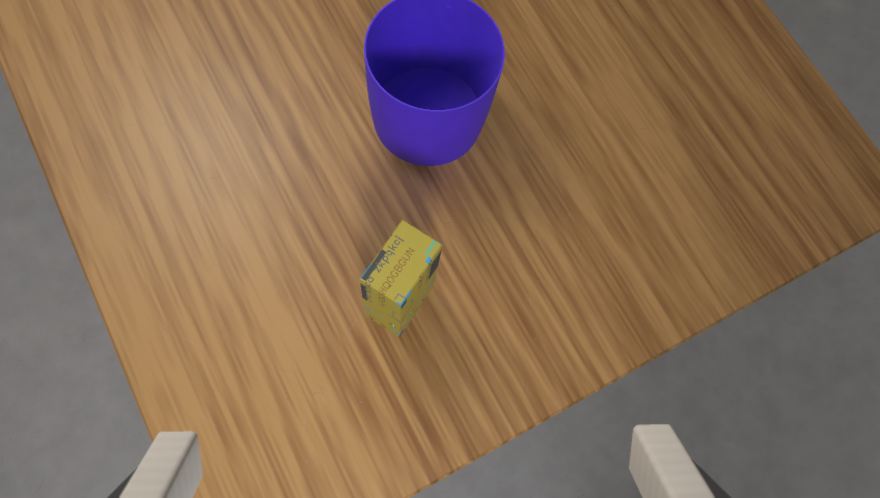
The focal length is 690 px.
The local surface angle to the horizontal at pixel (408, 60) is 86°.
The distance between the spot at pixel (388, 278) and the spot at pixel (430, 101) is 19.4cm.
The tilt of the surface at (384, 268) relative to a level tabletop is 0°.
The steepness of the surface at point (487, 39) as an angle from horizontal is 89°.
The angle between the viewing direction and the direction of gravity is 19°.
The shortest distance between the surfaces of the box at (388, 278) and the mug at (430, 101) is 7.6cm.
